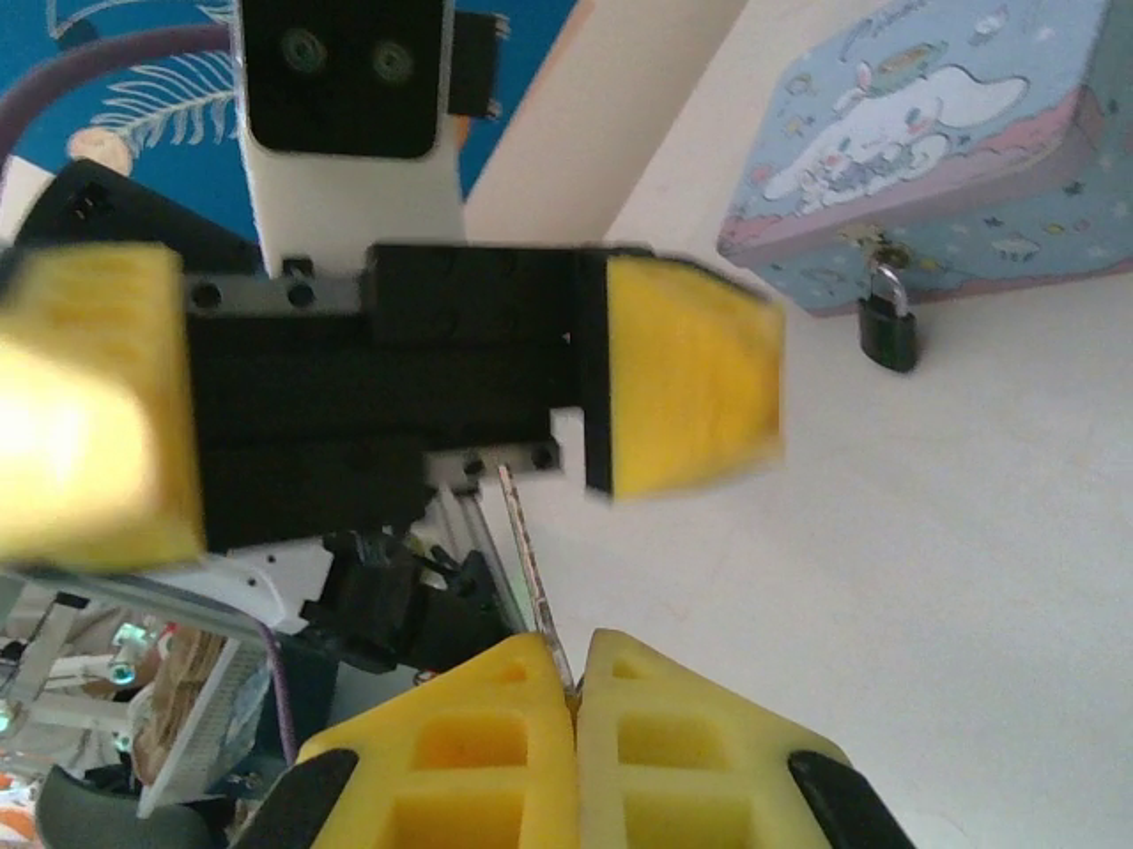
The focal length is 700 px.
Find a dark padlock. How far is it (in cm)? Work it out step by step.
Location: (887, 326)
Opposite edges: (888, 267), (888, 368)
Size in the image = 368 - 267 = 101 px
True size ≈ 4.8 cm
Depth = focal length * true size / size in the image = 700 * 4.8 / 101 = 33.3 cm
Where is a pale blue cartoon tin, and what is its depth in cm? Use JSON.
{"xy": [962, 128], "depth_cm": 25.9}
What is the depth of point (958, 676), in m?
0.251
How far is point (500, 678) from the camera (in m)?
0.079
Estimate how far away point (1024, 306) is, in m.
0.291
